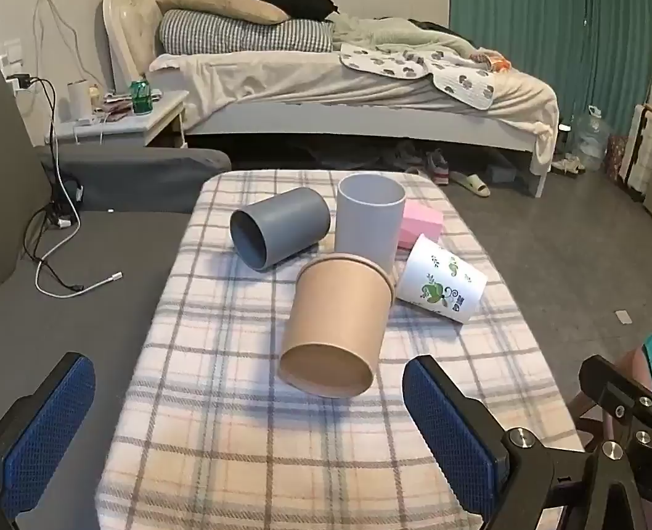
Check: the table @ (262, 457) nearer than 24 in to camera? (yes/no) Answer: Yes.
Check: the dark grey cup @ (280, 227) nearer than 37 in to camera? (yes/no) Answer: Yes.
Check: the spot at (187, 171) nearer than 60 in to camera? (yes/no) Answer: Yes.
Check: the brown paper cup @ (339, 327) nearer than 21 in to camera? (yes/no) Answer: Yes.
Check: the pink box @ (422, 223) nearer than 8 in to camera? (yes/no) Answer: No.
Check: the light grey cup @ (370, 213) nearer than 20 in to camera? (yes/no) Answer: Yes.
